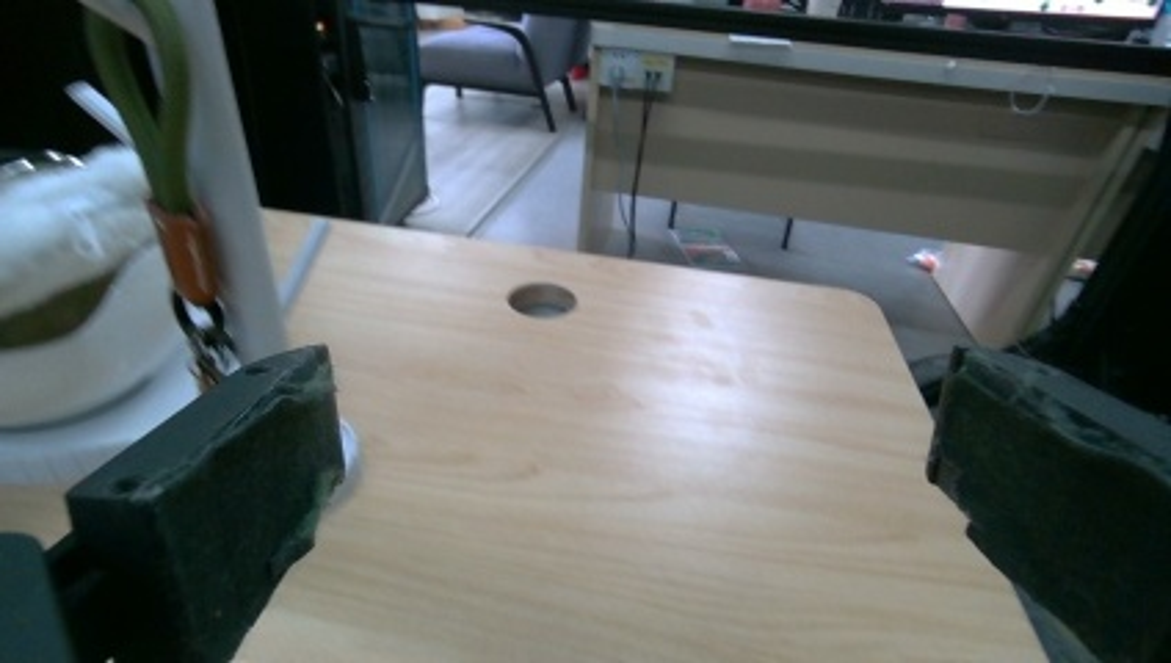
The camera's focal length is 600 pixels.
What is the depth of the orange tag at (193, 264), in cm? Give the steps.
Real size ≈ 3.2 cm
Opposite edges: (176, 213), (207, 305)
Size in the image = √((207 - 176)² + (305 - 213)²) = 97 px
Depth = focal length · real size / size in the image = 600 · 3.2 / 97 = 19.8 cm
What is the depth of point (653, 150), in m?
1.52
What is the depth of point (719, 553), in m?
0.26
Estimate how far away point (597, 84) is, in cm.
144.5
